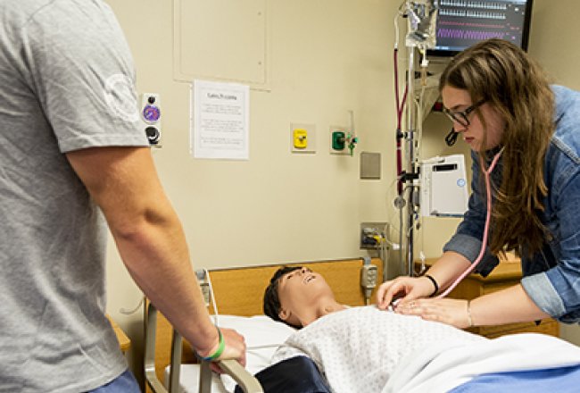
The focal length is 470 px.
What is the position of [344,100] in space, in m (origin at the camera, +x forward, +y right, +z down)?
(2.49, 0.29, -0.51)

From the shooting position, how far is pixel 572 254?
124 cm

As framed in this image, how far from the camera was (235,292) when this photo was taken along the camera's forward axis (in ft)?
7.02

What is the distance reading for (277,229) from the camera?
2.35m

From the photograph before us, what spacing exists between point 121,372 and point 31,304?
0.19 meters

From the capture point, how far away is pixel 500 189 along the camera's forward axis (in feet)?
4.53

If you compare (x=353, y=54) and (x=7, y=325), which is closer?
(x=7, y=325)

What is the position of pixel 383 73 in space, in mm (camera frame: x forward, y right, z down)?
(2594, 516, -679)

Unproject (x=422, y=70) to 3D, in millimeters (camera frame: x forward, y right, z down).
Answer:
(2273, 643, -612)

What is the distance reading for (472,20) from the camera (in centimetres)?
249

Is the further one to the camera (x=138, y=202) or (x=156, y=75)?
(x=156, y=75)

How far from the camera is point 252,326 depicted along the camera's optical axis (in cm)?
186

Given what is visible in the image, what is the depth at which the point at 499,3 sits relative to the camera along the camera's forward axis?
2.53 m

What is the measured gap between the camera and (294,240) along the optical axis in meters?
2.39

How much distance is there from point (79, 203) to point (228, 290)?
1479 mm

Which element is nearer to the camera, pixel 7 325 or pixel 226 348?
pixel 7 325

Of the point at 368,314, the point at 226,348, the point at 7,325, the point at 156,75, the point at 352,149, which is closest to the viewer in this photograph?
the point at 7,325

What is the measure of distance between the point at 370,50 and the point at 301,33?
428 mm

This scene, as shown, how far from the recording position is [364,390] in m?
1.18

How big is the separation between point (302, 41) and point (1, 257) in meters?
1.97

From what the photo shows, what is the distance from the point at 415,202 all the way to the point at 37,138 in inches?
73.8

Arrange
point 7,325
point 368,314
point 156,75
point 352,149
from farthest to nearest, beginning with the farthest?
point 352,149, point 156,75, point 368,314, point 7,325

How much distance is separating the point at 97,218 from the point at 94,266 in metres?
0.08
